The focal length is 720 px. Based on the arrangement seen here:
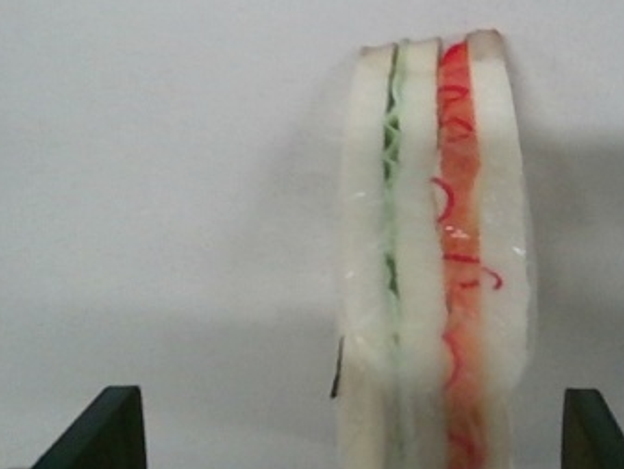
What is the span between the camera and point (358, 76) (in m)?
0.216

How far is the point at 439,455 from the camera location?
17.8 cm

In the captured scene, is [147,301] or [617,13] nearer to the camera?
[617,13]

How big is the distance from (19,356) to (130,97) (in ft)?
0.360

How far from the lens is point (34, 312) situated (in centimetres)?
28.3

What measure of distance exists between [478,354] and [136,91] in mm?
148

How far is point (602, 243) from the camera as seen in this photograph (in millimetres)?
233

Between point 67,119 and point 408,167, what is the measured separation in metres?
0.133

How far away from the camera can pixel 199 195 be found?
0.845ft

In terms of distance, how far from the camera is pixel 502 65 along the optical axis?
0.680ft

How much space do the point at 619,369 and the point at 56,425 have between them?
0.692ft

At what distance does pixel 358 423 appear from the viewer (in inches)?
7.15

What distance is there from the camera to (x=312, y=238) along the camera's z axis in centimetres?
25.4

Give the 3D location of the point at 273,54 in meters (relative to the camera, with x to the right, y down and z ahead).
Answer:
(-0.013, -0.060, 0.238)

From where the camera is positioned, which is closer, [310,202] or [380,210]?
[380,210]

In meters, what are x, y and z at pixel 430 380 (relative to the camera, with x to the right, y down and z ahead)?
(0.029, 0.035, 0.175)

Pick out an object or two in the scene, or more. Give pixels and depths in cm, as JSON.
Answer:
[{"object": "cream tray", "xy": [95, 86], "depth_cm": 25.3}, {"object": "sandwich", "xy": [436, 273], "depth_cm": 17.6}]

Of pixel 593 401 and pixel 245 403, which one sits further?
pixel 245 403
